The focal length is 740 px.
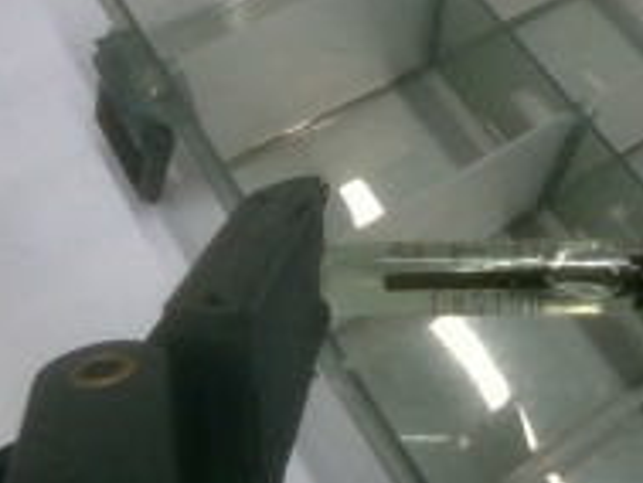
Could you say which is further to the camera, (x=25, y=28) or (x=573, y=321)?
(x=25, y=28)

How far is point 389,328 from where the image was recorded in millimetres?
163

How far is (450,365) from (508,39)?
70 millimetres

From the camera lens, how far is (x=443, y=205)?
13.9cm

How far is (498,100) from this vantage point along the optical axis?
0.164m

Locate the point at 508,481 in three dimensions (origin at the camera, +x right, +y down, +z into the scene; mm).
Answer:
(38, 48, 149)

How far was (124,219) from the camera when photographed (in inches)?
6.99

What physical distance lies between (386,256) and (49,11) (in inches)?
5.97

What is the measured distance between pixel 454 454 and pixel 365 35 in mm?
93

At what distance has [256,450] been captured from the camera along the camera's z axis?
0.071 metres

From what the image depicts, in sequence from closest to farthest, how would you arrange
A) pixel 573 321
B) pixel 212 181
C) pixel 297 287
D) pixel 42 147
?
pixel 297 287
pixel 212 181
pixel 573 321
pixel 42 147

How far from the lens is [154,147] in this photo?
0.517 feet

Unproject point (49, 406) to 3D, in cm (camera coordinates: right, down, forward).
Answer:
(-2.1, 1.3, 6.4)

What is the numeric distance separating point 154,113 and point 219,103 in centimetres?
1.5

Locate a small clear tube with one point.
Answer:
(488, 273)

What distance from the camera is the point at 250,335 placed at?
0.068m

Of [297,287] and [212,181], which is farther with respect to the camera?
[212,181]

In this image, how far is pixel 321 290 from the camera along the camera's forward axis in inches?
3.60
